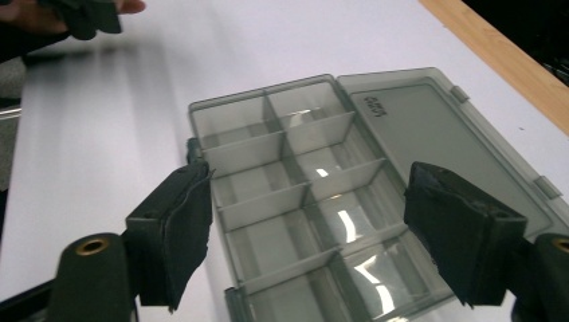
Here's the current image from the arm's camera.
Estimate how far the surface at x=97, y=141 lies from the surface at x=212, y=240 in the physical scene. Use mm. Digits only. 142
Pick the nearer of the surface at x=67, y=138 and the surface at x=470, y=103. surface at x=67, y=138
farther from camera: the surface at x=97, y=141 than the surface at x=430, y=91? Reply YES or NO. NO.
